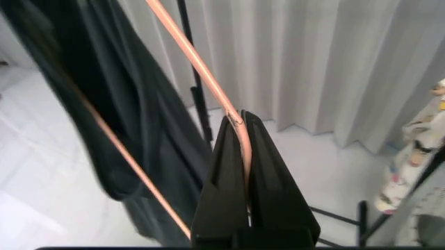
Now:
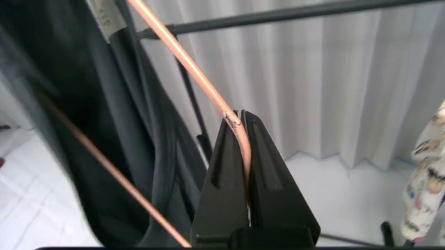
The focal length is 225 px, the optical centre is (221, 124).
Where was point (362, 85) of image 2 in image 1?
[370, 62]
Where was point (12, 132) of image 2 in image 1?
[10, 69]
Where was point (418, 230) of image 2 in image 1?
[390, 202]
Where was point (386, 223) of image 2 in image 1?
[364, 202]
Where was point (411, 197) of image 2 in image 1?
[392, 171]
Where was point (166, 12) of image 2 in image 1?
out of view
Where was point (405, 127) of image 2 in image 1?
[403, 113]
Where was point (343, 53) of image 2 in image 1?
[357, 25]
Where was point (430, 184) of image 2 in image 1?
[412, 156]
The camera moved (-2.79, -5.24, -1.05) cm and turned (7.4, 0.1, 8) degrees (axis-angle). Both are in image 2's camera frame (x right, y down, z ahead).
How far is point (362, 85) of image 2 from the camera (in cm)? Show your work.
Match in image 1: (370, 62)
Lens distortion: small
Corrected for the turn = (370, 62) rotated by (-7.4, -0.1, -8) degrees = (357, 73)
Disparity in y = 73 − 85 = -12 px
Pixels from centre = 73 − 124 = -51 px
Depth = (focal length × move down − pixels from centre × move ahead) / disparity = (225 × (-5.24) − (-51) × (-1.05)) / (-12) = (-1179 − 53.55) / (-12) = -1232.55 / (-12) = 102.7 cm
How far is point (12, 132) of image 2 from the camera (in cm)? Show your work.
Match in image 1: (10, 69)
Lens distortion: small
Corrected for the turn = (10, 69) rotated by (-7.4, -0.1, -8) degrees = (9, 128)
Disparity in y = 128 − 132 = -4 px, too small to triangulate
Estimated depth ≈ 275.4 cm
